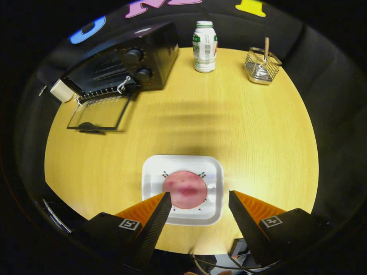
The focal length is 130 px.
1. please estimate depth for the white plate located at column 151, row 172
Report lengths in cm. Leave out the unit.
24.3
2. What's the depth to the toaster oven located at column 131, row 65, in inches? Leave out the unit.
8.0
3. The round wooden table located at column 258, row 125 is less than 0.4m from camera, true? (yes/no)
yes
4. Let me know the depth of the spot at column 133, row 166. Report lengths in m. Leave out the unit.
0.260
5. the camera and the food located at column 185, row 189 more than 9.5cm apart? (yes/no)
yes
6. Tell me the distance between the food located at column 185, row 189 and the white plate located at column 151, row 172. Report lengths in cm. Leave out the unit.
8.1
